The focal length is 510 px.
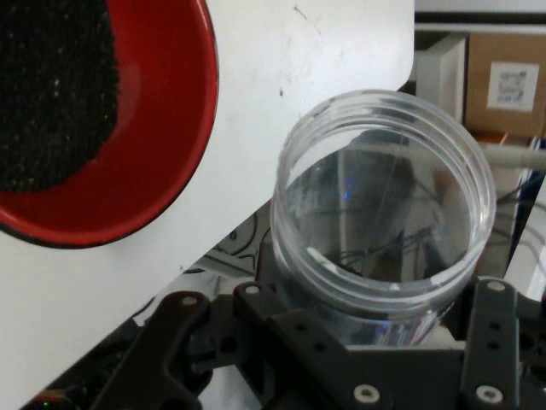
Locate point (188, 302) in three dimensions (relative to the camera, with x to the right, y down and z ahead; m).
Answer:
(-0.023, 0.027, 0.142)

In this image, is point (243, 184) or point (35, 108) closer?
point (35, 108)

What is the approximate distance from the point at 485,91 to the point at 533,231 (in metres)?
0.56

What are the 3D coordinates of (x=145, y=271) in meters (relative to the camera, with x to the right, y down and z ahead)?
(-0.089, 0.047, 0.360)

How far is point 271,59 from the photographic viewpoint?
1.419 feet

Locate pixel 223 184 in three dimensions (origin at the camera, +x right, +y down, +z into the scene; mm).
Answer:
(-40, -16, 411)

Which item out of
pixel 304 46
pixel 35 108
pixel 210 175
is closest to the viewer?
pixel 35 108

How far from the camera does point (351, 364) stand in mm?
103

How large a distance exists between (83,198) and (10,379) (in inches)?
4.60

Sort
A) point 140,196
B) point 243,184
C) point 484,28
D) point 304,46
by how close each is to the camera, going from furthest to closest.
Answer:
point 484,28 → point 304,46 → point 243,184 → point 140,196

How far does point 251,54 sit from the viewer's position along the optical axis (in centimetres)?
40.9

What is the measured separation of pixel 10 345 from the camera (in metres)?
0.29

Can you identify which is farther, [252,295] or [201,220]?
[201,220]

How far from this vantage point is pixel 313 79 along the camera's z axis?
1.612 feet

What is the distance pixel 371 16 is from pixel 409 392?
0.53 meters

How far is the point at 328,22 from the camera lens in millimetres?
494

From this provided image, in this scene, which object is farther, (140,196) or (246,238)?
(246,238)

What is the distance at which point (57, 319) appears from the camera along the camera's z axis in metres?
0.31

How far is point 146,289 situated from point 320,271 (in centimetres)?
24.0

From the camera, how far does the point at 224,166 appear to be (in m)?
0.41

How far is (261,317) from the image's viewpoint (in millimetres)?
128

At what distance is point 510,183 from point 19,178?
1.08 metres

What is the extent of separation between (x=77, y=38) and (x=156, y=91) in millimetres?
54
